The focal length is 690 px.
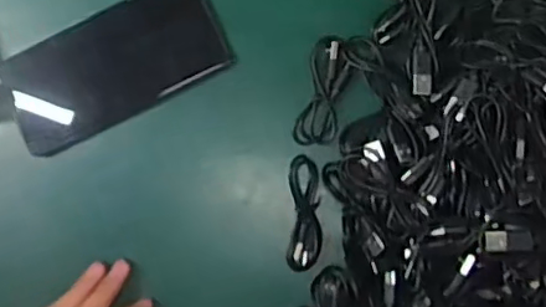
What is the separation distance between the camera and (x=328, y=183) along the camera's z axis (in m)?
0.482

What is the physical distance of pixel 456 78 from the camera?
1.480 feet

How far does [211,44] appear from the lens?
48.7 cm

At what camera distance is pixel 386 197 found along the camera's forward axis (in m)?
0.460

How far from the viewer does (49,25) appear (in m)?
0.510

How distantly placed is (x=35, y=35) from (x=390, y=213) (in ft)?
0.946

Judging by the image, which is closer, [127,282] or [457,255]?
[457,255]

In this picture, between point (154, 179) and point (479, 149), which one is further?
point (154, 179)

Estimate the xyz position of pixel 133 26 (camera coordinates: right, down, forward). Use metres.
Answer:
(-0.098, -0.089, 0.485)

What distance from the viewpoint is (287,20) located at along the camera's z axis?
488 millimetres

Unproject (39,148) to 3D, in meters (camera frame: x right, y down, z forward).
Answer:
(-0.169, -0.004, 0.493)

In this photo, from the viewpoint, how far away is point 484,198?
1.419 ft

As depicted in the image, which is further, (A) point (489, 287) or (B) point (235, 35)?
(B) point (235, 35)

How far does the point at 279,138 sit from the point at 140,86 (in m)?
0.107

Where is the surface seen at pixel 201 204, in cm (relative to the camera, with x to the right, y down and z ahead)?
(-5.2, 3.7, 49.8)

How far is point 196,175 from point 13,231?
0.141m

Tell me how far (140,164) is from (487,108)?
241 mm

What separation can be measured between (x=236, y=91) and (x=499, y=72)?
17.6 centimetres

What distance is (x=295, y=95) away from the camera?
48.3 cm

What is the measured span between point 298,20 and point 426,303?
210 millimetres

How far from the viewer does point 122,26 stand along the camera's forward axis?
1.591 feet
